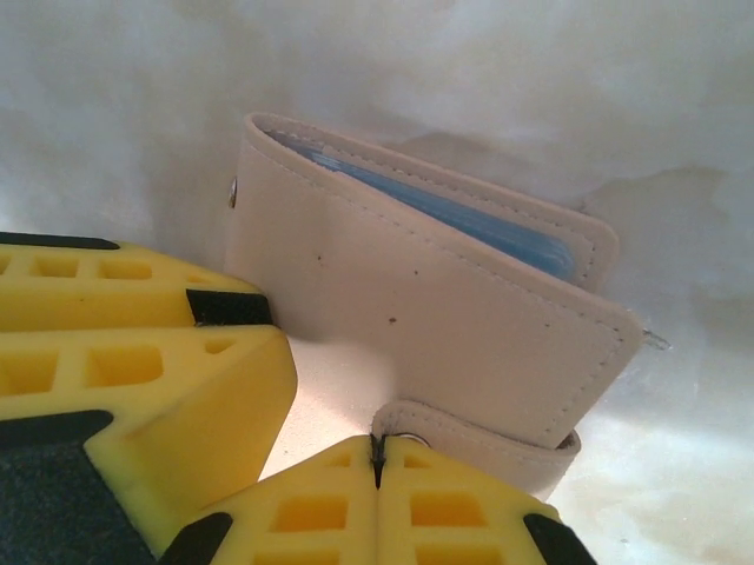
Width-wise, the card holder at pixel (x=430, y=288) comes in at 0.05 m.
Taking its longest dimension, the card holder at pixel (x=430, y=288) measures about 0.08 m.
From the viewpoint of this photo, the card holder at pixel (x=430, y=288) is 0.08 m away.
